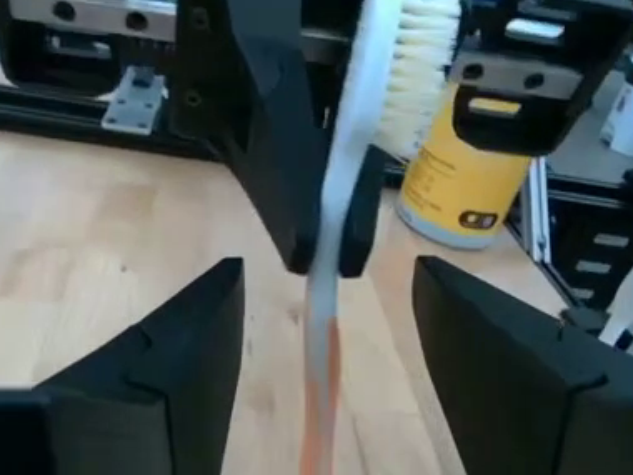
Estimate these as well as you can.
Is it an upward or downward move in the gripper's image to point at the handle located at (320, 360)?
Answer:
Down.
